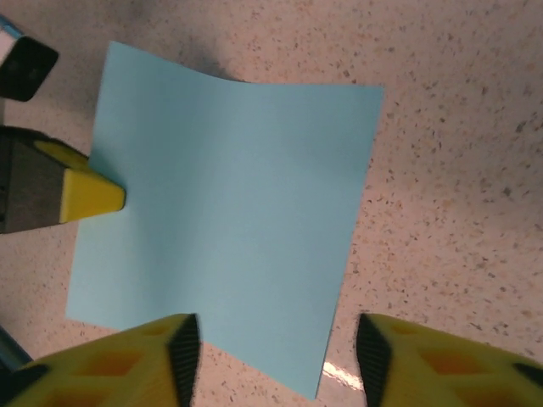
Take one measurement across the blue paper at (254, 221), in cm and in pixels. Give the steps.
Physical span ≈ 15.4 cm
Endpoints: (128, 194), (349, 243)
Apparent span = √((349 − 128)² + (243 − 194)²) = 226 px
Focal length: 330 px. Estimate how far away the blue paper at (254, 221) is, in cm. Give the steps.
Depth = focal length × physical span / apparent span = 330 × 15.4 / 226 = 22.5 cm
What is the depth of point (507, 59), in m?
0.164
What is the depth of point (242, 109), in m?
0.244
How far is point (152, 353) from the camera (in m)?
0.068
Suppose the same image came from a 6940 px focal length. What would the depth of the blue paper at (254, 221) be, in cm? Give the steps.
Depth = focal length × physical span / apparent span = 6940 × 15.4 / 226 = 472.9 cm
